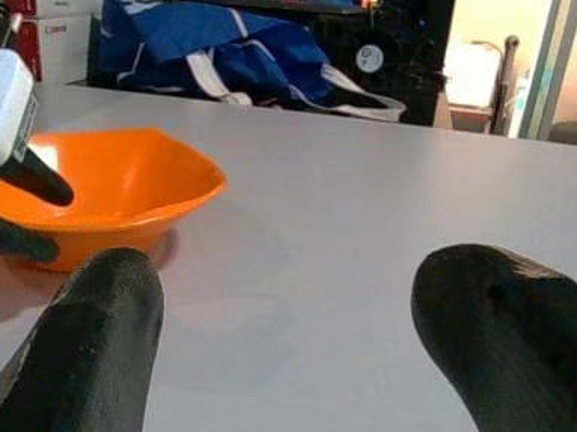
Of the spot at (249,26) and the bowl near (125,184), the one farther from the camera is the spot at (249,26).
The picture puts the spot at (58,327) at a depth of 72 millimetres.
The spot at (273,217) appears at a camera distance of 464 millimetres.
The spot at (122,83) appears at a camera distance of 963 millimetres.
Between the spot at (553,365) and the bowl near (125,184), the distance is 417 millimetres.
